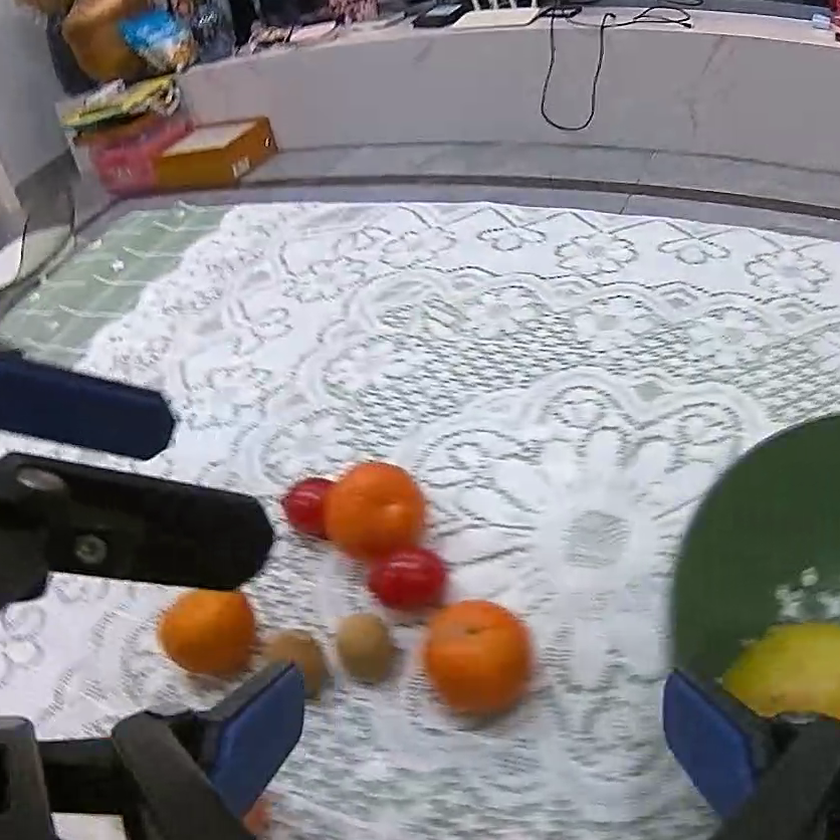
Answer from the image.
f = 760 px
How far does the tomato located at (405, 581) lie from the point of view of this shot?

32.6 cm

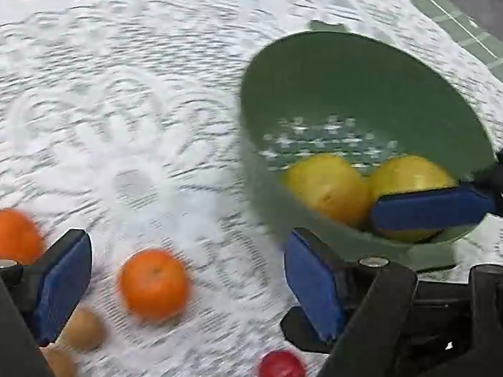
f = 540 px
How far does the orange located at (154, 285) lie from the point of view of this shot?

29.6 cm

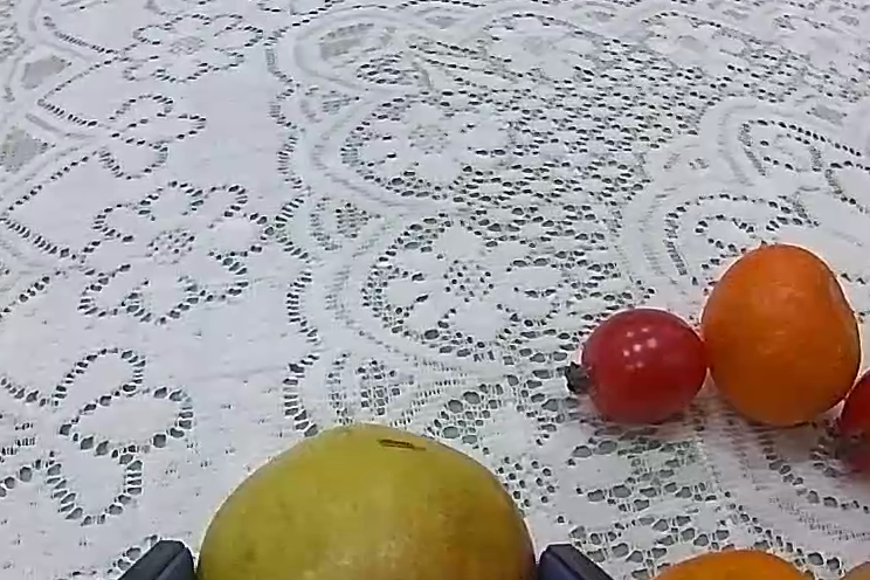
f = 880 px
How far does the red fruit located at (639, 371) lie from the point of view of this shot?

21.1 cm

